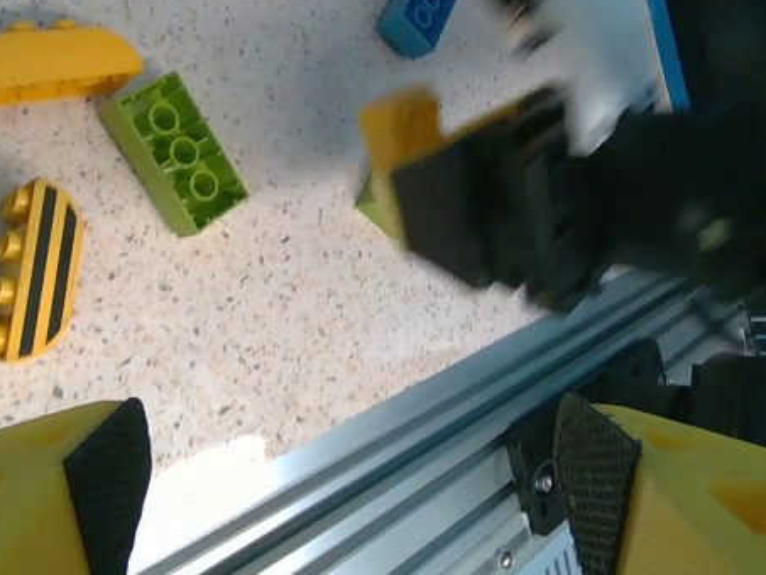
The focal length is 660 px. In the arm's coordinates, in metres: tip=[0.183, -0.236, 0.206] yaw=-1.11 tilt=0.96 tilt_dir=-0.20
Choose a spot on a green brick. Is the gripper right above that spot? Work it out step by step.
Green brick: at (154, 124)
Going straight down, the gripper lands at: (2, 378)
Gap right in the picture ≈ 0.044 m
Gap up in the picture ≈ 0.105 m
Picture right, in the arm's axes = (cos(yaw), sin(yaw)) = (cos(-1.11), sin(-1.11)) = (0.445, -0.896)
Picture up, in the arm's axes = (-sin(yaw), cos(yaw)) = (0.896, 0.445)
Move = gap right × picture right + gap up × picture up = 0.044 × (0.445, -0.896) + 0.105 × (0.896, 0.445) = (0.114, 0.007) m
Target = tip + move = (0.183, -0.236) + (0.114, 0.007) = (0.297, -0.229) m
Length of the move = √(0.114² + 0.007²) = 0.114 m
Lined up (within 0.02 m)? 0.114 ≥ 0.02, so no
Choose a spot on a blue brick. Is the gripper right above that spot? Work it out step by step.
Blue brick: at (415, 17)
Going straight down, the gripper lands at: (2, 378)
Gap right in the picture ≈ 0.191 m
Gap up in the picture ≈ 0.200 m
Picture right, in the arm's axes = (cos(yaw), sin(yaw)) = (cos(-1.11), sin(-1.11)) = (0.445, -0.896)
Picture up, in the arm's axes = (-sin(yaw), cos(yaw)) = (0.896, 0.445)
Move = gap right × picture right + gap up × picture up = 0.191 × (0.445, -0.896) + 0.200 × (0.896, 0.445) = (0.264, -0.082) m
Target = tip + move = (0.183, -0.236) + (0.264, -0.082) = (0.447, -0.318) m
Length of the move = √(0.264² + (-0.082)²) = 0.276 m
Lined up (within 0.02 m)? 0.276 ≥ 0.02, so no
